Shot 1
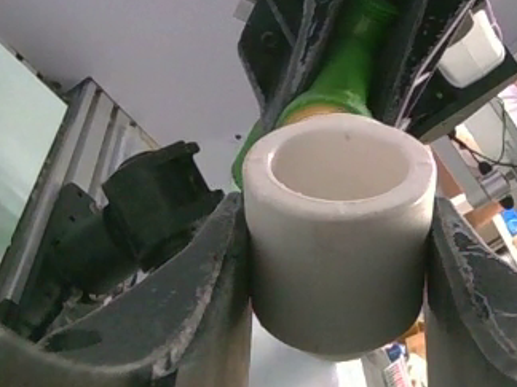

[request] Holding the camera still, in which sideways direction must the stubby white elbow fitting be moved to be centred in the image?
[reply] left
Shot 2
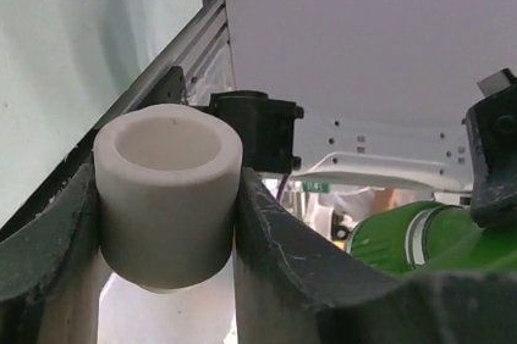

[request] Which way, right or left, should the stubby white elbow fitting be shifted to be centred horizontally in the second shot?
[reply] right
